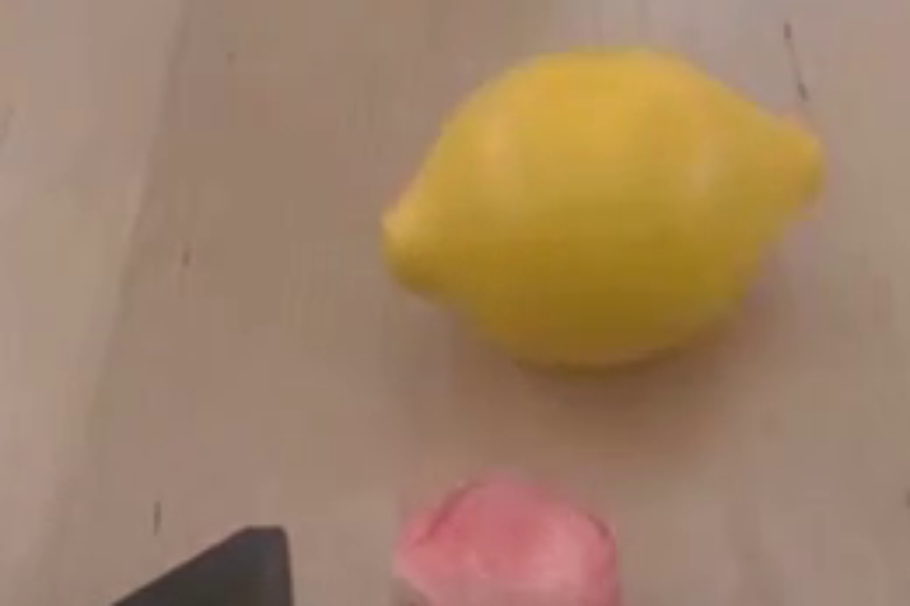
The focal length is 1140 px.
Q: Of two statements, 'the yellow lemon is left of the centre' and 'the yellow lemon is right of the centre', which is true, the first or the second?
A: the second
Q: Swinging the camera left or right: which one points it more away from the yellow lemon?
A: left
